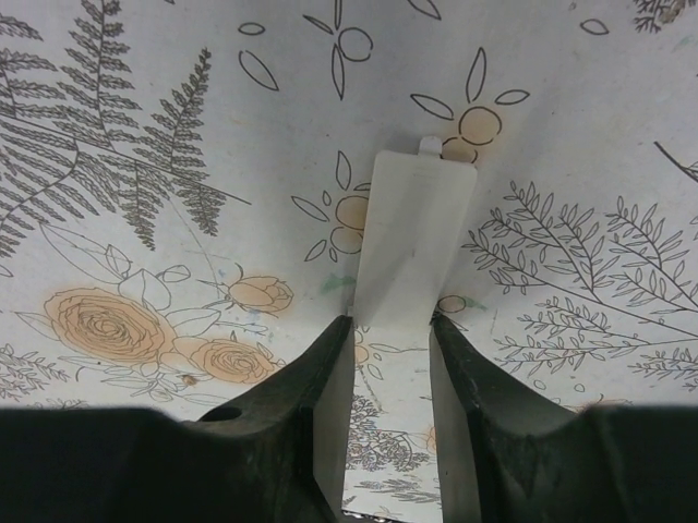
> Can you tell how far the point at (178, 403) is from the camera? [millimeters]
195 mm.
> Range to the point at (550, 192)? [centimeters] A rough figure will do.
11 cm.
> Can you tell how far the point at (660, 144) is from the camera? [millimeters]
100 mm.
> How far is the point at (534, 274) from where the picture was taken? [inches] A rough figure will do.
5 in.
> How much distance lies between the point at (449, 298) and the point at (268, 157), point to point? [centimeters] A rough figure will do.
7 cm.
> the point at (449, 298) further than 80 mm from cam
Yes.
